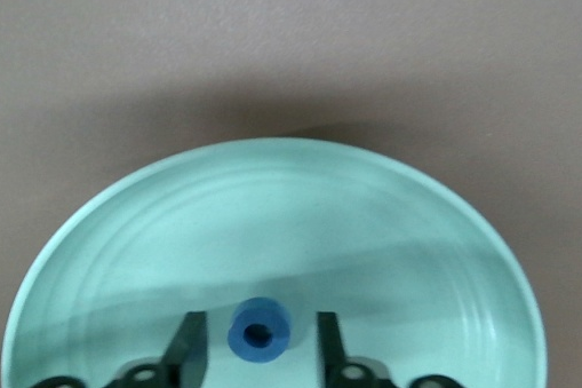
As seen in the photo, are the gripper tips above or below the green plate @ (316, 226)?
below
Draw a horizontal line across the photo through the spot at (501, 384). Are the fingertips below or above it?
above
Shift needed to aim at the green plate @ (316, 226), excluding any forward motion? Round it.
right 2 centimetres / up 4 centimetres
